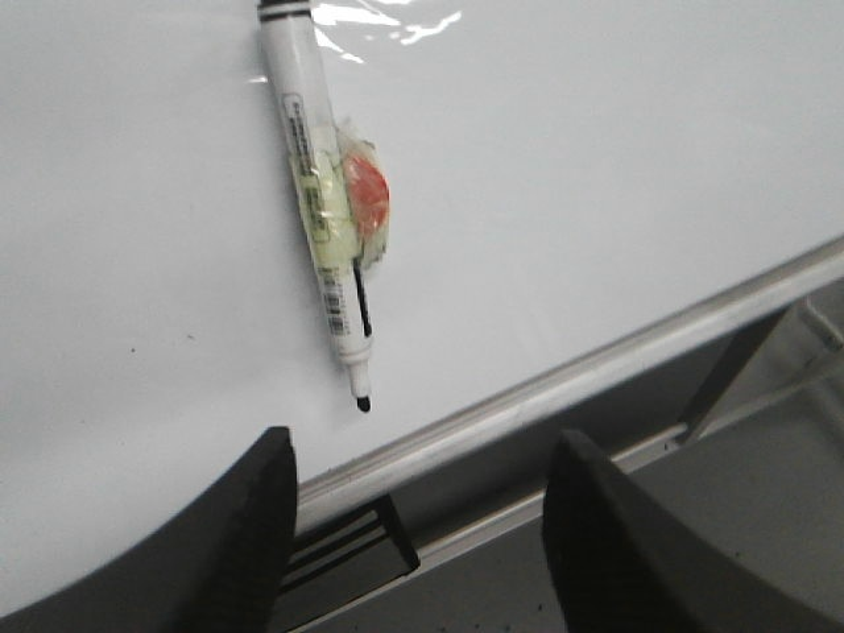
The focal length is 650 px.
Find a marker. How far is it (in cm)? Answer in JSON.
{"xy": [288, 38], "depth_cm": 17.9}
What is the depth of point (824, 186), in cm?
28.3
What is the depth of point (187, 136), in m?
0.20
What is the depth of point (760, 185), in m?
0.27
